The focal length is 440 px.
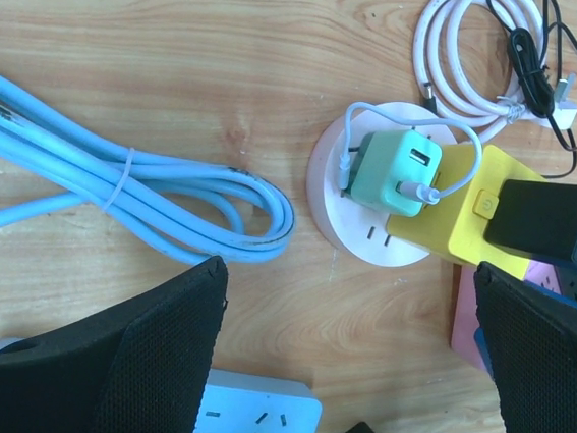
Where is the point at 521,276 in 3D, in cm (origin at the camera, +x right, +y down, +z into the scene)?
(12.7, 3.3, 22.4)

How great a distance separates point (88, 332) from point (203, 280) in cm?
4.3

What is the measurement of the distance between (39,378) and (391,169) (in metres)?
0.17

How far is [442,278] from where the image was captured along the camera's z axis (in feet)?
1.03

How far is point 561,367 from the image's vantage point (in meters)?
0.08

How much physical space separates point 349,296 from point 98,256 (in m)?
0.15

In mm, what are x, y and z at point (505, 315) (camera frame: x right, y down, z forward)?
(57, 26, 109)

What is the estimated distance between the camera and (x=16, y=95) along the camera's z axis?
0.21 metres

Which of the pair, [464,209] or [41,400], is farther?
[464,209]

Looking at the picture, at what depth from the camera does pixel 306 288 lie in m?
0.28

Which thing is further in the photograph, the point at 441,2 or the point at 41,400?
the point at 441,2

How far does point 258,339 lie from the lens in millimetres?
278

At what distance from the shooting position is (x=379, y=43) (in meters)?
0.28

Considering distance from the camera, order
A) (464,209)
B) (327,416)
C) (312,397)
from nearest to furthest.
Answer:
(464,209), (312,397), (327,416)

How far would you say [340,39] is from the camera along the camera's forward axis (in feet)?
0.88

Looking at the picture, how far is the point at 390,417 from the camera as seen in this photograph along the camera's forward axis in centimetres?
31.5

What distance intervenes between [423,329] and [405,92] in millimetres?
171

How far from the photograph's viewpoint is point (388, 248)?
264 millimetres

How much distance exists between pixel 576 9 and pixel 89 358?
16.13 inches

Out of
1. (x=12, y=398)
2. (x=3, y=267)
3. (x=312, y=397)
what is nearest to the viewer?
(x=12, y=398)

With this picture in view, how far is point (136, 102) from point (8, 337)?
0.13 metres

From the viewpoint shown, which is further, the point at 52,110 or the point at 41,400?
the point at 52,110

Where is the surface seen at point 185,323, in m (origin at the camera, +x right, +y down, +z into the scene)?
(-0.026, 0.028, 0.119)
